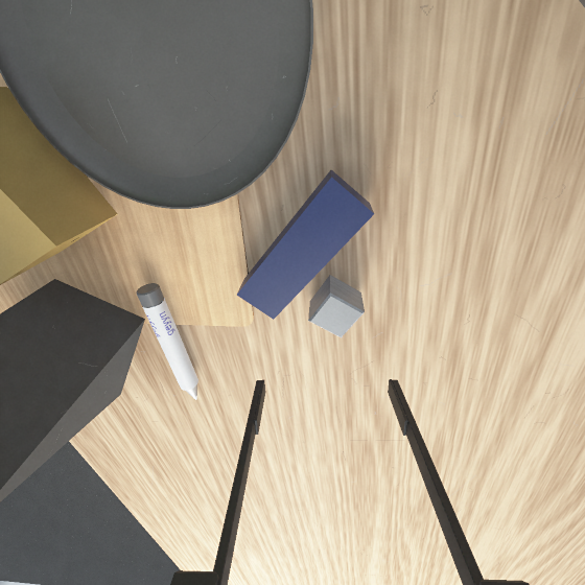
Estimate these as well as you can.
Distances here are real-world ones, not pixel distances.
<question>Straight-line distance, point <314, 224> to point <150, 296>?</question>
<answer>12.9 centimeters.</answer>
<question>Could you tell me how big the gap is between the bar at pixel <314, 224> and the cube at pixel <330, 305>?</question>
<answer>1.4 centimeters.</answer>
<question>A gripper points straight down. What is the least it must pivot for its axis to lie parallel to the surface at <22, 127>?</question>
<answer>0 degrees.</answer>
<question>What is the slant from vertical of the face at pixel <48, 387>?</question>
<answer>0 degrees.</answer>
